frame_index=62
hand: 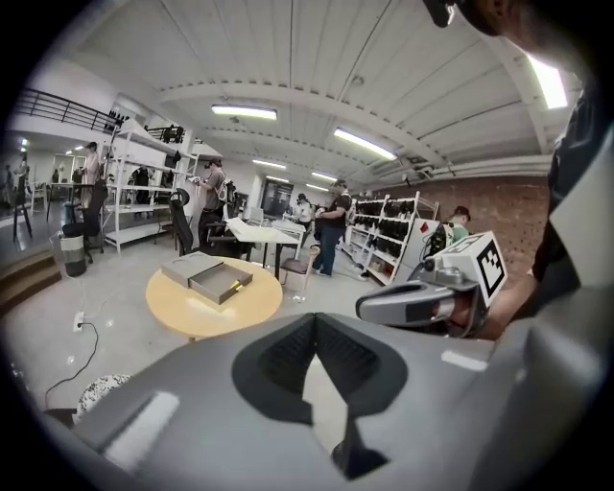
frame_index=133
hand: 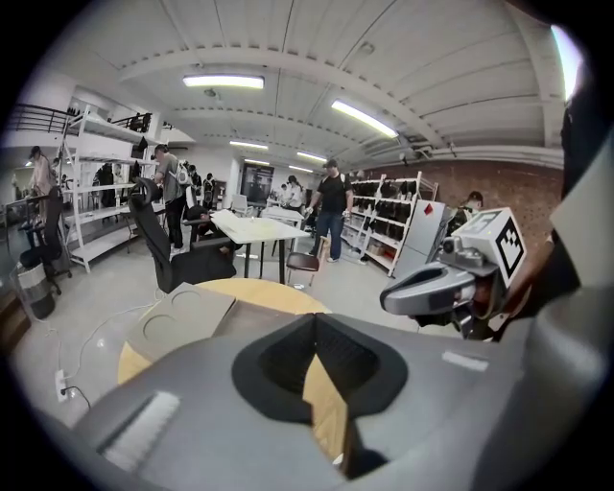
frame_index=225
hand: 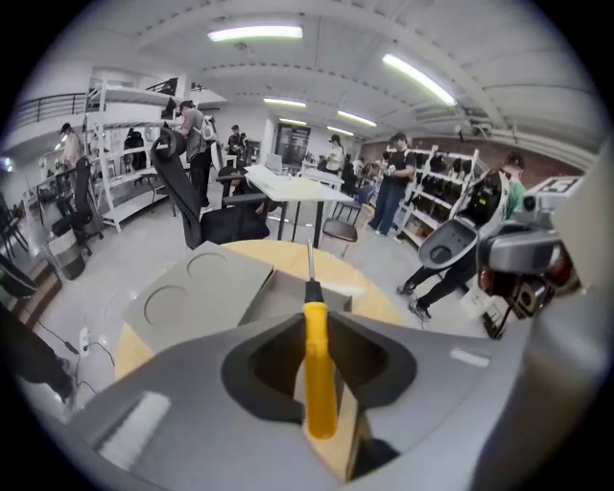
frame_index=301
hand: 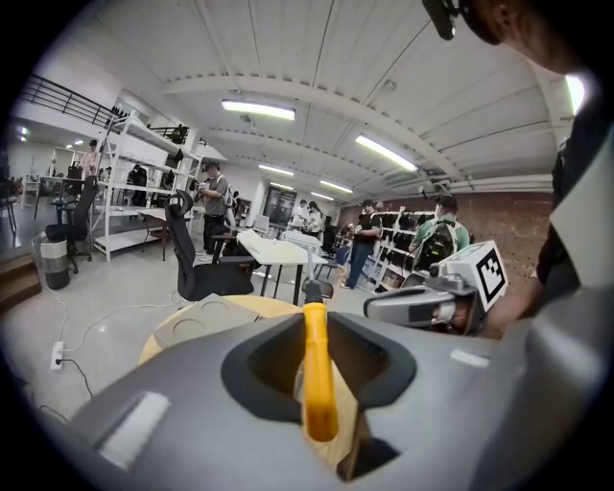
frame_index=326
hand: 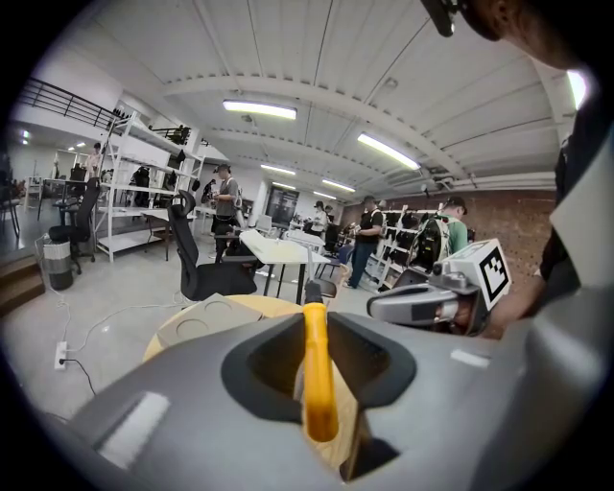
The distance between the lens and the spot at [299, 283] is 1.46 metres.
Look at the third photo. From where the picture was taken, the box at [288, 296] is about 0.30 metres away.
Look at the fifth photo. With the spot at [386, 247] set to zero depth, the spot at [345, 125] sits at -1.14 metres.
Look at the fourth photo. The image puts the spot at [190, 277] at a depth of 0.79 metres.
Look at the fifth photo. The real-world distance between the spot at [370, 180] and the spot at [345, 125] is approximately 2.37 metres.
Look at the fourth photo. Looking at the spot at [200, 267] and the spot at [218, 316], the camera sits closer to the spot at [218, 316].
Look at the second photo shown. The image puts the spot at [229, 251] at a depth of 1.34 metres.
